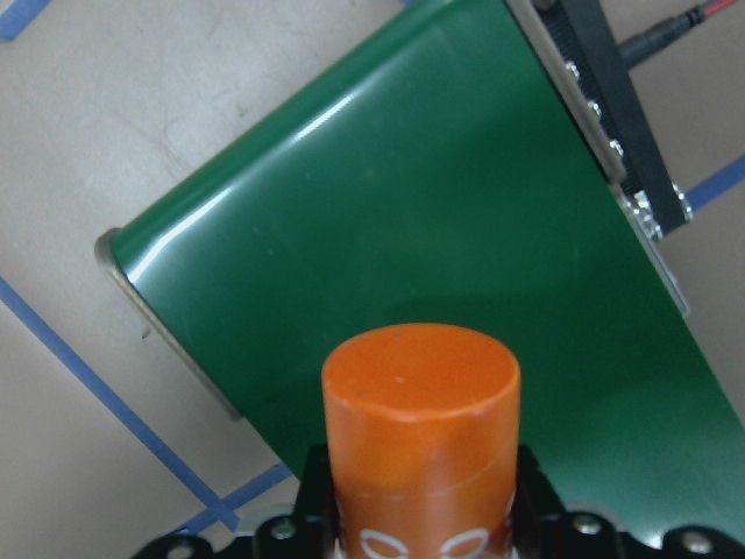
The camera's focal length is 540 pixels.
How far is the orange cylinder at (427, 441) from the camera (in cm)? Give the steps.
Physical size ≈ 4.5 cm
Endpoints: (328, 441), (516, 441)
Size in the image = 516 - 328 = 188 px
Depth = focal length * physical size / size in the image = 540 * 4.5 / 188 = 12.9 cm
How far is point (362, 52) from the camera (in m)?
0.165
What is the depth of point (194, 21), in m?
0.227
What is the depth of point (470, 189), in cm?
17.1
